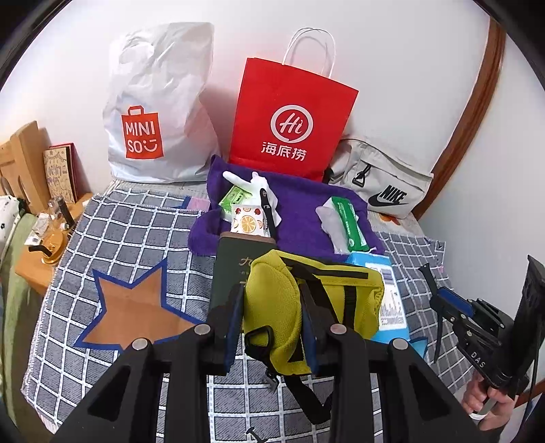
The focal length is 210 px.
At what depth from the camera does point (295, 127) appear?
1.247 ft

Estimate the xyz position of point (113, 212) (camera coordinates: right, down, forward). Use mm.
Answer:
(-285, -45, 305)

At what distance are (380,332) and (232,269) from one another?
219 millimetres

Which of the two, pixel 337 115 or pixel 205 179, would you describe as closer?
pixel 337 115

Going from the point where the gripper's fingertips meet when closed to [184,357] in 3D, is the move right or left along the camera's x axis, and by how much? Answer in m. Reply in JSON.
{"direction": "left", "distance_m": 0.029}

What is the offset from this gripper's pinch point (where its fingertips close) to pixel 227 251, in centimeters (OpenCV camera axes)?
(-5.3, -1.6, 13.0)

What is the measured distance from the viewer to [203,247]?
0.304 m

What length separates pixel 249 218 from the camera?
33.9cm

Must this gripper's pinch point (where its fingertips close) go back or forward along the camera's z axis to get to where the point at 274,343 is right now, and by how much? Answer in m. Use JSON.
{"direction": "back", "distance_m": 0.036}

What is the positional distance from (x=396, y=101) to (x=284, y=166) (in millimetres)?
398

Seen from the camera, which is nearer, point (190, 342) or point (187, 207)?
point (190, 342)

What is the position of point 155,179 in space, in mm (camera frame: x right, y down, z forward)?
(-233, -118, 373)

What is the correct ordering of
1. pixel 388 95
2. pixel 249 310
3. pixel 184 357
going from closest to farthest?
pixel 184 357
pixel 249 310
pixel 388 95

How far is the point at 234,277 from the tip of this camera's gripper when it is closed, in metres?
0.115

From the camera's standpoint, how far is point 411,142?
51.6cm

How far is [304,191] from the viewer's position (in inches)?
18.79

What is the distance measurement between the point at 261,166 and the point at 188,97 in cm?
23.1

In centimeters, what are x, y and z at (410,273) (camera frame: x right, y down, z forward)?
(33.4, 8.5, 40.8)

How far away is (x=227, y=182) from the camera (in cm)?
41.1

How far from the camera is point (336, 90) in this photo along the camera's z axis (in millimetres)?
319

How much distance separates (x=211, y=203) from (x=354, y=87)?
0.455m

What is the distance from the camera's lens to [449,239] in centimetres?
54.5

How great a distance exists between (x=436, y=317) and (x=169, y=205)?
624 millimetres

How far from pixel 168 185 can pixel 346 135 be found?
425 millimetres

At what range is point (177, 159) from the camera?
0.342 meters

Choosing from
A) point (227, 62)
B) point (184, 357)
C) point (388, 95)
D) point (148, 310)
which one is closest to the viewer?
point (184, 357)

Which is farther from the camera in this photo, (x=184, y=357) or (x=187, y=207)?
(x=187, y=207)
